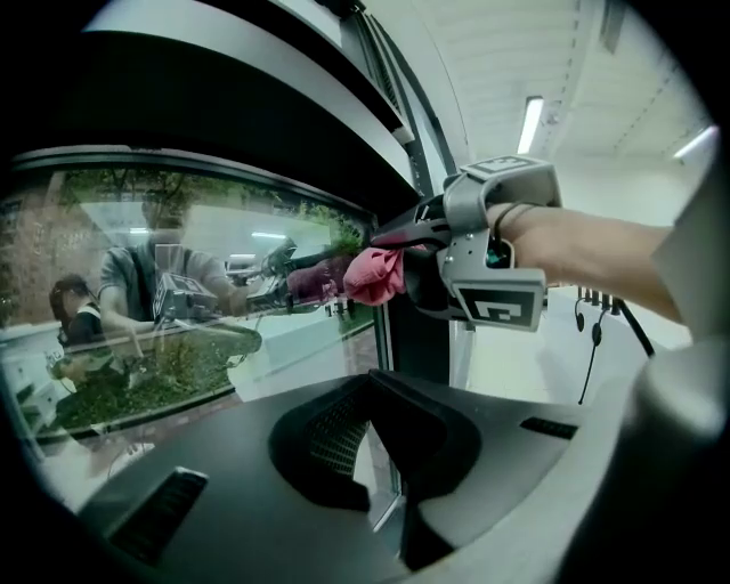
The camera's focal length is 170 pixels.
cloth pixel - <372, 273>
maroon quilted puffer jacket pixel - Maroon quilted puffer jacket not visible.
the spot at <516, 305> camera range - 77 millimeters.
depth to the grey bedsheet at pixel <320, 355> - Grey bedsheet not visible.
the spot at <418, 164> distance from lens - 224 millimeters.
